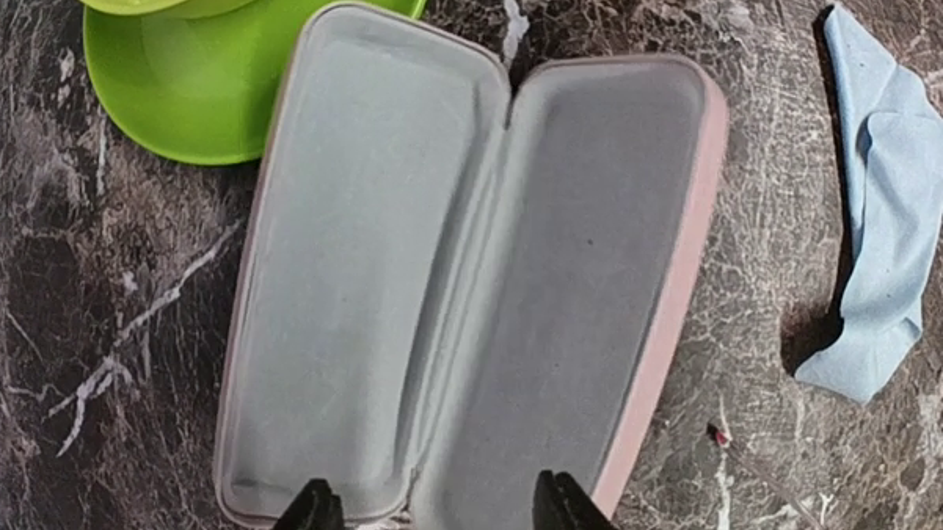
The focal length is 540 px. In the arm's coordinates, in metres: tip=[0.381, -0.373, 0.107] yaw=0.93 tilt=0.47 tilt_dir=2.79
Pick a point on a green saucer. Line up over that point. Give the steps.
Green saucer: at (187, 87)
Where the gripper would land: (470, 396)
Gap right in the image ~ -0.106 m
Gap up in the image ~ 0.108 m
Image right, in the arm's axes = (cos(yaw), sin(yaw)) = (cos(0.93), sin(0.93)) = (0.598, 0.802)
Image up, in the arm's axes = (-sin(yaw), cos(yaw)) = (-0.802, 0.598)
Move = gap right * image right + gap up * image up = -0.106 * (0.598, 0.802) + 0.108 * (-0.802, 0.598) = (-0.150, -0.020) m
Goal = tip + move = (0.381, -0.373) + (-0.150, -0.020) = (0.231, -0.393) m
Length of the move = sqrt((-0.150)**2 + (-0.020)**2) = 0.151 m
Lined up already (within 0.02 m)? 0.151 >= 0.02, so no
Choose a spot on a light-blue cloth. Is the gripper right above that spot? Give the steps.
Light-blue cloth: at (892, 127)
Where the gripper would land: (470, 396)
Gap right in the image ~ 0.162 m
Gap up in the image ~ 0.085 m
Image right, in the arm's axes = (cos(yaw), sin(yaw)) = (cos(0.93), sin(0.93)) = (0.598, 0.802)
Image up, in the arm's axes = (-sin(yaw), cos(yaw)) = (-0.802, 0.598)
Move = gap right * image right + gap up * image up = 0.162 * (0.598, 0.802) + 0.085 * (-0.802, 0.598) = (0.029, 0.181) m
Goal = tip + move = (0.381, -0.373) + (0.029, 0.181) = (0.410, -0.192) m
Length of the move = sqrt(0.029**2 + 0.181**2) = 0.183 m
Lined up (within 0.02 m)? 0.183 >= 0.02, so no
